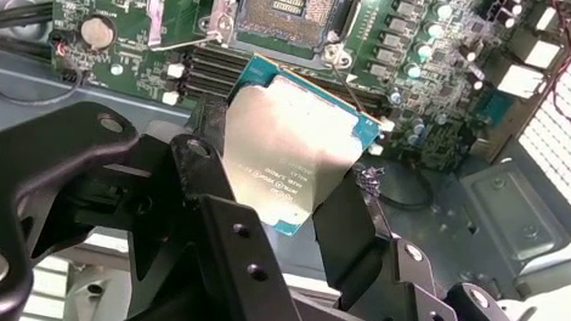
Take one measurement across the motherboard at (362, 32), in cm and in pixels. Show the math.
Real span ≈ 31.1 cm
Edge pixels: (54, 32), (558, 32)
Span in pixels = 558 - 54 = 504 px
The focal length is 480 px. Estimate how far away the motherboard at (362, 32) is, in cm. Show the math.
Distance = focal length * real span / span in pixels = 480 * 31.1 / 504 = 29.6 cm
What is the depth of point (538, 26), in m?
0.286
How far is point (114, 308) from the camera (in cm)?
41.2
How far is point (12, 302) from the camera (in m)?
0.061
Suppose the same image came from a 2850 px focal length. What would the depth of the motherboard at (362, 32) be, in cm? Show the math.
Distance = focal length * real span / span in pixels = 2850 * 31.1 / 504 = 175.9 cm
